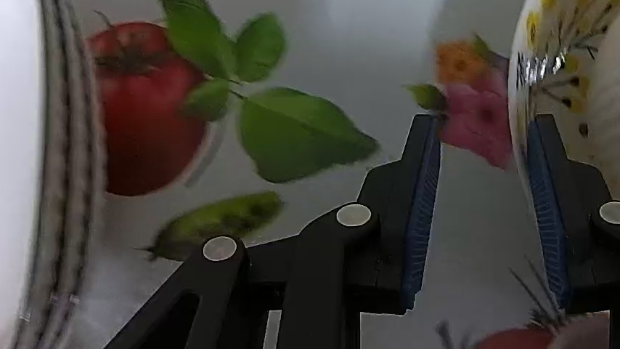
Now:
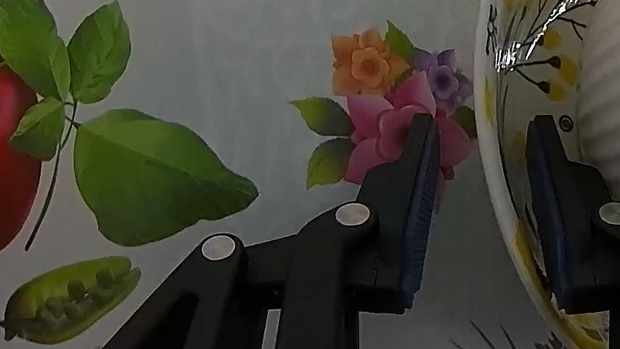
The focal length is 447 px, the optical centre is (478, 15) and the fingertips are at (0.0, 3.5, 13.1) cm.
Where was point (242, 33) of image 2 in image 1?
[368, 38]
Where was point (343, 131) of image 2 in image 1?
[441, 108]
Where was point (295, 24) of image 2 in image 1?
[406, 33]
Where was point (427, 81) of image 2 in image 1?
[501, 76]
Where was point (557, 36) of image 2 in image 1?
[575, 61]
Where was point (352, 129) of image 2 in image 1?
[447, 107]
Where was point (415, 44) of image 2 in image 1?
[493, 50]
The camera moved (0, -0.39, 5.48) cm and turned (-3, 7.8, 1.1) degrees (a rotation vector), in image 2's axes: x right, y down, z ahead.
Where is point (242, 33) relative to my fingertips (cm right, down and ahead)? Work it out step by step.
In image 1: (368, 38)
Lens distortion: too large to triangulate
Depth by eye ≈ 11.5 cm
Right of the camera ≈ -6.8 cm
Down from the camera ≈ 0.5 cm
From the fingertips = (right, down, depth) - fingertips = (-6.8, 0.5, 11.5) - (0.0, 3.5, 13.1) = (-6.8, -3.0, -1.6) cm
If I closed now, would that point be between the fingertips? no
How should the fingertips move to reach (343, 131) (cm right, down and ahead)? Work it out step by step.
In image 1: (441, 108)
Lens distortion: too large to triangulate
Depth by eye ≈ 11.8 cm
Right of the camera ≈ -3.8 cm
Down from the camera ≈ 3.2 cm
From the fingertips = (right, down, depth) - fingertips = (-3.8, 3.2, 11.8) - (0.0, 3.5, 13.1) = (-3.8, -0.3, -1.3) cm
If I closed now, would that point be between the fingertips? maybe
